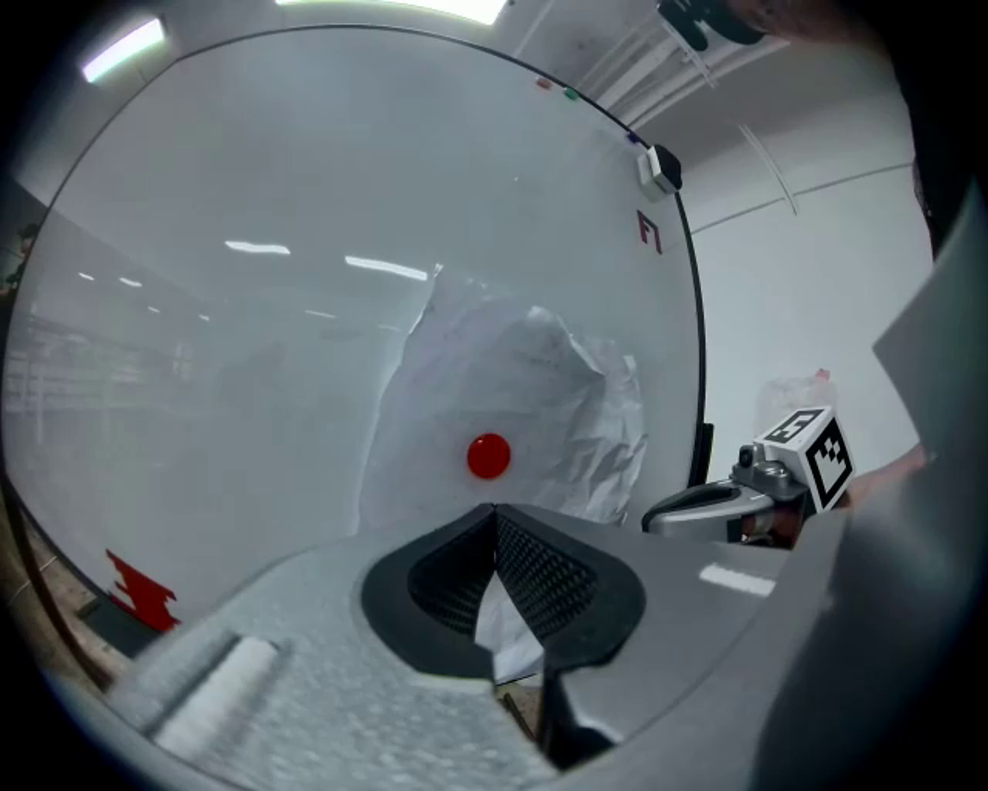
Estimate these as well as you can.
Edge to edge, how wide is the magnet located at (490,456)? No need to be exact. 3 centimeters
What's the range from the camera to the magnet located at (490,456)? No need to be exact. 15 centimeters
